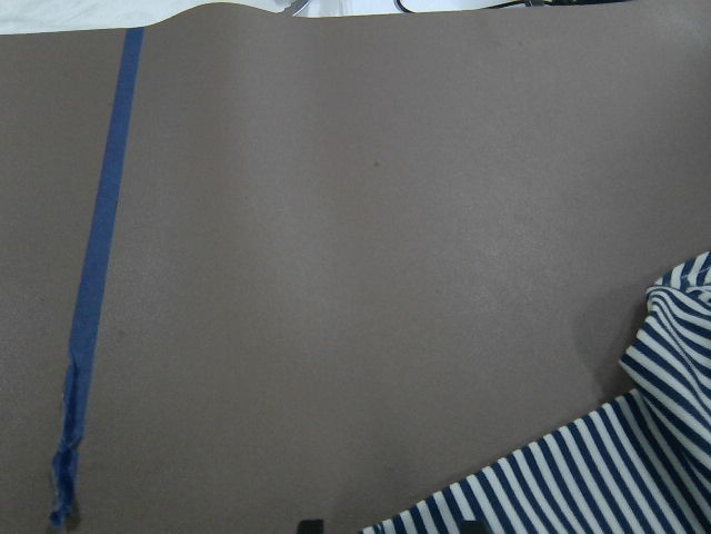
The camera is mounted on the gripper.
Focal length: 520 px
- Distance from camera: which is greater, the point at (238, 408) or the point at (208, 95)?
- The point at (208, 95).
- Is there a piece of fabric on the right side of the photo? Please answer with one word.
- Yes
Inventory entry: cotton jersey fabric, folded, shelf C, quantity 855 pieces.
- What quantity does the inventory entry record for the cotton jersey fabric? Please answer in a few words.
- 855 pieces
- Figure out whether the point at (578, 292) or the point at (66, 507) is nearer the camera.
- The point at (66, 507).
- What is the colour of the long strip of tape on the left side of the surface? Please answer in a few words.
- Blue
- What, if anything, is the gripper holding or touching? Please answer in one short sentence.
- The gripper does not appear to be holding anything, although one of its dark tips overlaps the fabric in view.
